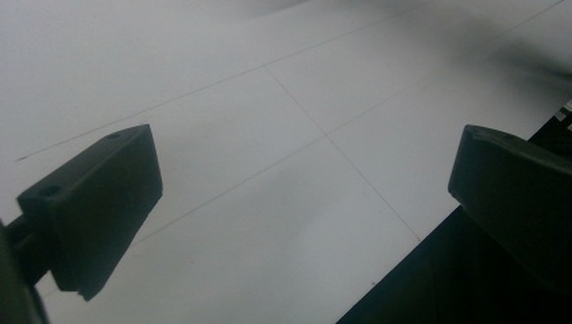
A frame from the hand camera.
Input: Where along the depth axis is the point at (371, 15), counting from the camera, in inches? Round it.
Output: 14 inches
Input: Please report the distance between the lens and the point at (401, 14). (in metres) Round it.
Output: 0.36 metres
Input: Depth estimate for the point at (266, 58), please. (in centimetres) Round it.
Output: 28 centimetres
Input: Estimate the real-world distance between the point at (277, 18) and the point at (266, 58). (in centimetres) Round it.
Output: 7 centimetres
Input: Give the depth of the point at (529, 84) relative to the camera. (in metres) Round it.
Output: 0.33 metres
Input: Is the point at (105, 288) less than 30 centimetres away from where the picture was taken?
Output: yep
